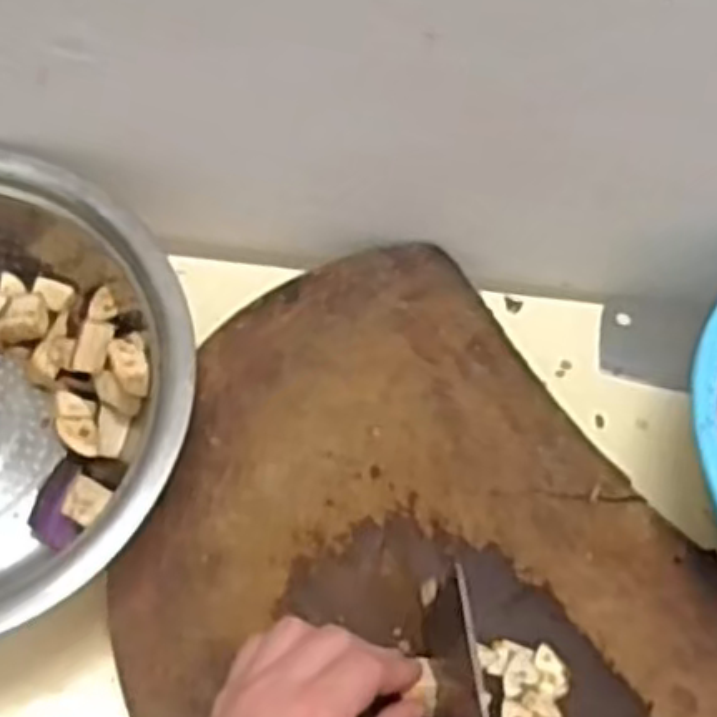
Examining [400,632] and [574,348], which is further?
[574,348]

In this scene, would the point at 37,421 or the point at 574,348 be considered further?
the point at 574,348

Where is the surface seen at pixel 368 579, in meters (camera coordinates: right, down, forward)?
(0.004, 0.113, 0.552)

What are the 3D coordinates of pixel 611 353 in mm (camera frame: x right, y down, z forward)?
(156, -4, 675)

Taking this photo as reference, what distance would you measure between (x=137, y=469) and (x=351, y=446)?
0.125 m

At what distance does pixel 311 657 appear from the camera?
47.6 cm

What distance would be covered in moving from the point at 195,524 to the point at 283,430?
7.3 cm

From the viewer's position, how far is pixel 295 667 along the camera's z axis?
0.470 m

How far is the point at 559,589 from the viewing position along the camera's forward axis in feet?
1.860

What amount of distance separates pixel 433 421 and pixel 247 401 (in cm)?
10.5

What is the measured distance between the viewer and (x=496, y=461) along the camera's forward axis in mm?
593

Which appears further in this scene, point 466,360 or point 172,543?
point 466,360

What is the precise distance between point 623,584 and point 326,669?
0.181m

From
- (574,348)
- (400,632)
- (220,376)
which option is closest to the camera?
(400,632)

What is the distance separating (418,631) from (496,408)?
135 mm

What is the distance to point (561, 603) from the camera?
56.1 centimetres

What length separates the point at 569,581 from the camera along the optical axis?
1.867ft

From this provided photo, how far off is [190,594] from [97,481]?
0.261 feet

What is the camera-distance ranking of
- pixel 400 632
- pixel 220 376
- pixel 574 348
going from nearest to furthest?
pixel 400 632
pixel 220 376
pixel 574 348

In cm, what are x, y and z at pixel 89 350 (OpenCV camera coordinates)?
(-14.9, -0.4, 56.9)

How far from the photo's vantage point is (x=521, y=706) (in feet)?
1.730

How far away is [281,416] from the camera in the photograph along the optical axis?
23.20 inches

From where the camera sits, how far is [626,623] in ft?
1.846
